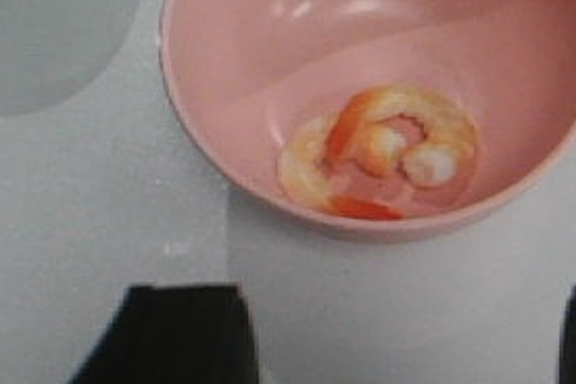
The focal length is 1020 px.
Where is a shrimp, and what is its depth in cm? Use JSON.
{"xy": [447, 145], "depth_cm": 33.4}
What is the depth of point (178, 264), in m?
0.33
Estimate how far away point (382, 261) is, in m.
0.34
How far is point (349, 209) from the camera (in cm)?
32.5
